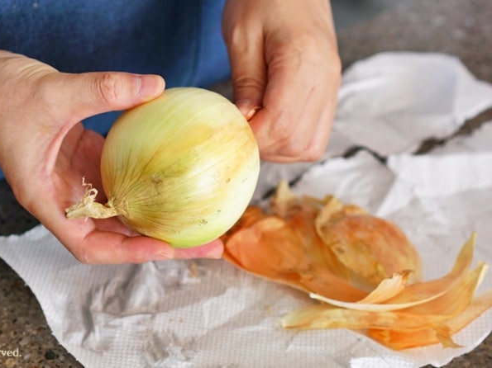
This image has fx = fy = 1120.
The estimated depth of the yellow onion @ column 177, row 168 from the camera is 56.9 cm.
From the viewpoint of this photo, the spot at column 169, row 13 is 80.5 cm away.
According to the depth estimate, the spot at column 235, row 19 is 71.9 cm from the camera.
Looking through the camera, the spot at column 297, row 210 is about 71.9 cm away.
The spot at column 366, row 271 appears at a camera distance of 66.6 cm.
